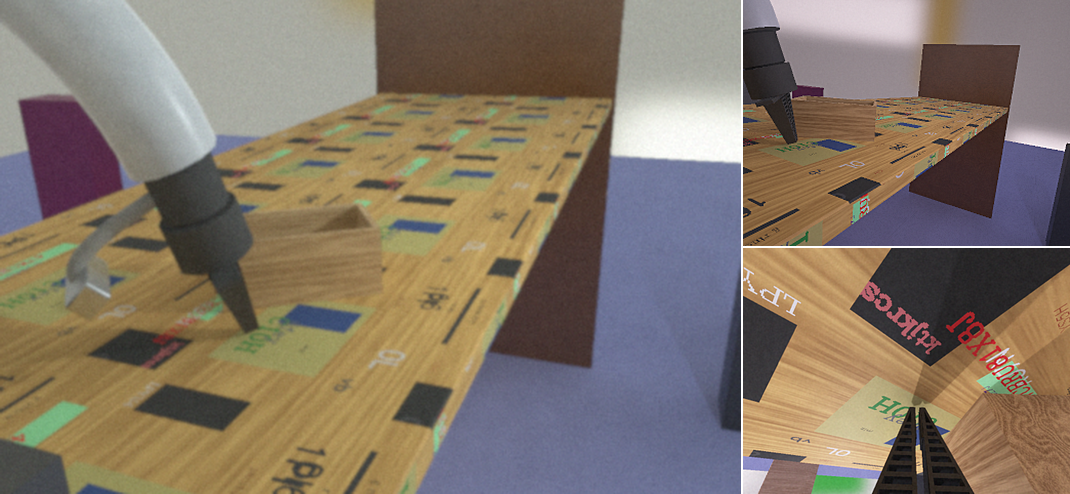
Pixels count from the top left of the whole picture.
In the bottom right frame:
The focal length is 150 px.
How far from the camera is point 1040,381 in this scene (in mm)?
121

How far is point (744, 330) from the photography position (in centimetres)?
7.2

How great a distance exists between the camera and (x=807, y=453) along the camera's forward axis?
194mm

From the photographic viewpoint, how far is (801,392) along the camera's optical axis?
10.8 cm

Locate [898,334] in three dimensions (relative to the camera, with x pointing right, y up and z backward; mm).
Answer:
(-4, 19, -80)

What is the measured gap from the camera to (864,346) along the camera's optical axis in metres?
0.084

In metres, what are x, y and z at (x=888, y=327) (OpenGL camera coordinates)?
(-0.009, 0.022, -0.077)

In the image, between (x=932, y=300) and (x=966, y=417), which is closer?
(x=932, y=300)

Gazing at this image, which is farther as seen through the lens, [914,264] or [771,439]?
[771,439]

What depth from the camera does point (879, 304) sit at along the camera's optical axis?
0.068 meters

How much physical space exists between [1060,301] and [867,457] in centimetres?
25.7

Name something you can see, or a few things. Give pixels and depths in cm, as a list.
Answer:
- bin (1014,444): 9.9 cm

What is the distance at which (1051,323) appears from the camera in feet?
0.272

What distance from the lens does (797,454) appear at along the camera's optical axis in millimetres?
193

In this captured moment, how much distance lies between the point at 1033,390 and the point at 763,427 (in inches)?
9.48

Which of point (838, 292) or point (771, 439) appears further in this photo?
point (771, 439)

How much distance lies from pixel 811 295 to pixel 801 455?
0.720ft

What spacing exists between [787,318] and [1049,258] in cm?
11.3
